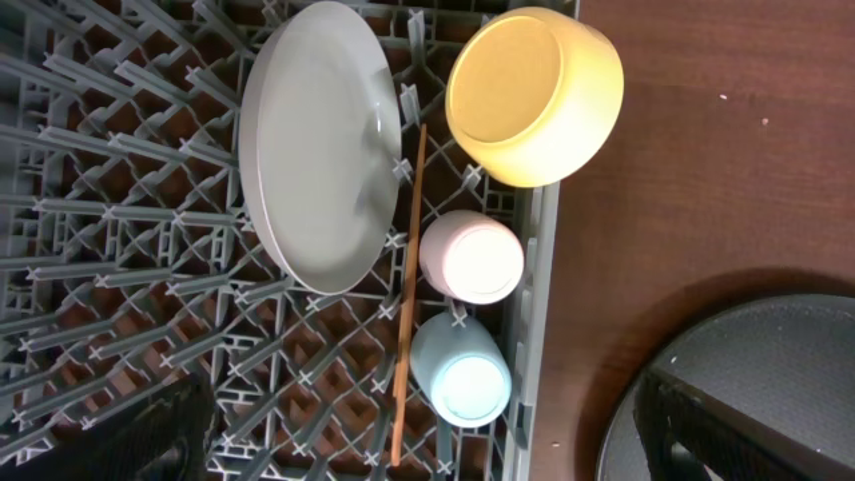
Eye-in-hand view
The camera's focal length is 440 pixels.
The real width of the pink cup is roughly 7.8 cm.
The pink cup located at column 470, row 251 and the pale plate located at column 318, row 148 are 12.5 cm apart.
